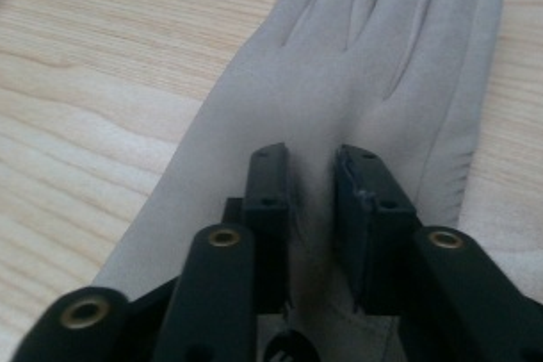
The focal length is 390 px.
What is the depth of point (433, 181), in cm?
10.0
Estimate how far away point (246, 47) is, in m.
0.141
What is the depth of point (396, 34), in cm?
13.4
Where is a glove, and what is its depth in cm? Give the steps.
Location: (358, 68)
Edges: (217, 84), (464, 181)
Apparent span = √((464 − 217)² + (181 − 84)²) = 265 px
Physical span ≈ 8.0 cm
Distance = focal length × physical span / apparent span = 390 × 8.0 / 265 = 11.8 cm
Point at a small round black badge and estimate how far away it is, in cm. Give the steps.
Location: (291, 355)
Edges: (266, 353), (316, 353)
Apparent span = 316 − 266 = 50 px
Physical span ≈ 1.1 cm
Distance = focal length × physical span / apparent span = 390 × 1.1 / 50 = 8.6 cm
